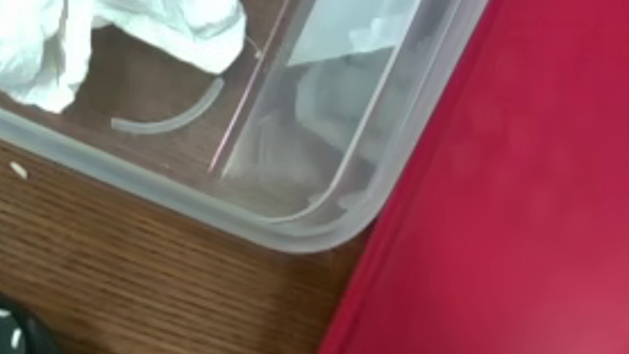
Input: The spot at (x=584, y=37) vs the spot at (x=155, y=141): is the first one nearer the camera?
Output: No.
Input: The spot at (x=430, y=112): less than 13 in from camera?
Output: Yes.
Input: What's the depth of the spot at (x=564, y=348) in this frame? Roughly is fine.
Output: 11 in.
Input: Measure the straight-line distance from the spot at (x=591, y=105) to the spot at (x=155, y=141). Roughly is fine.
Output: 6 in.
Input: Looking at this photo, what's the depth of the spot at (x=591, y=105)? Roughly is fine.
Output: 11 in.
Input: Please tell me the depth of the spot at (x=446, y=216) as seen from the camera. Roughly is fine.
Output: 11 in.
